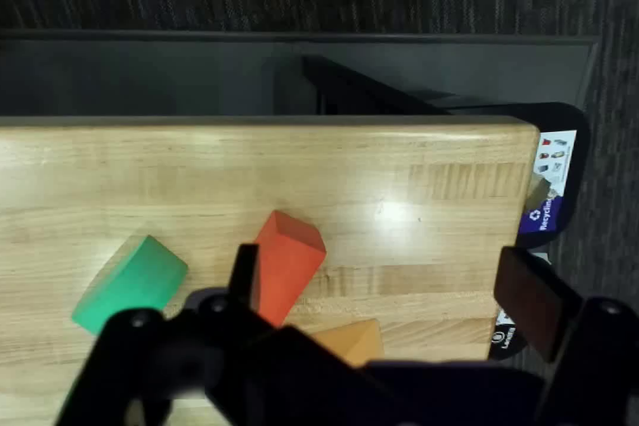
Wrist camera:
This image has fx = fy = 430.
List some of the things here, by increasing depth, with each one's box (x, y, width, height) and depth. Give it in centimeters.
1. orange block: [253, 211, 73, 115]; 26.9 cm
2. green block: [72, 235, 116, 100]; 28.1 cm
3. orange block: [311, 320, 72, 47]; 34.6 cm

